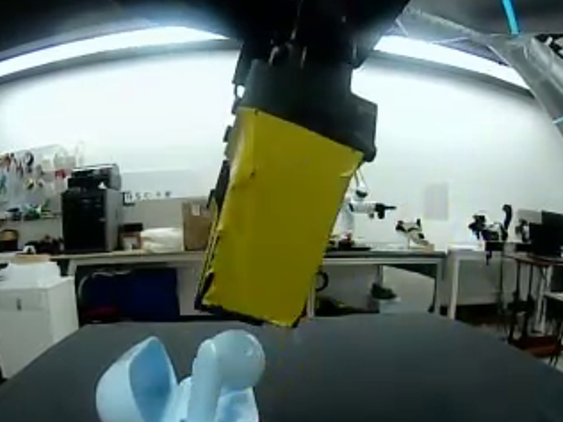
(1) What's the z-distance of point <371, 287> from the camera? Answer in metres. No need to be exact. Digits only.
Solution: 3.2
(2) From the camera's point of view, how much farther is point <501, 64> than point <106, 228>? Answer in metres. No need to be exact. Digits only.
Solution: 0.5
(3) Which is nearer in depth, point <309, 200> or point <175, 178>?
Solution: point <309, 200>
